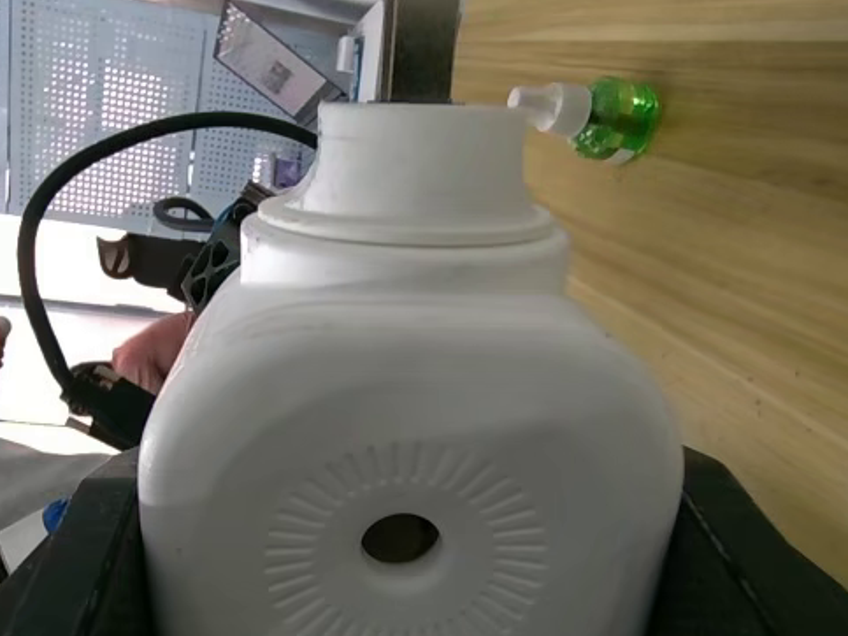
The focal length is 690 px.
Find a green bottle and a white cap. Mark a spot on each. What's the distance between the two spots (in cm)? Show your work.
Green bottle: pixel (608, 116), depth ≈ 37.6 cm
White cap: pixel (557, 108), depth ≈ 37.4 cm
Offset in the image plane ≈ 2.9 cm
Depth offset = 37.6 − 37.4 = 0.2 cm
Straight-line distance = √(offset in the image plane² + depth offset²) = √(2.9² + 0.2²) = 2.9 cm
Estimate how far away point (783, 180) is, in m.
0.296
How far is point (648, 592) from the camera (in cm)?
7.4
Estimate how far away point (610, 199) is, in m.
0.411
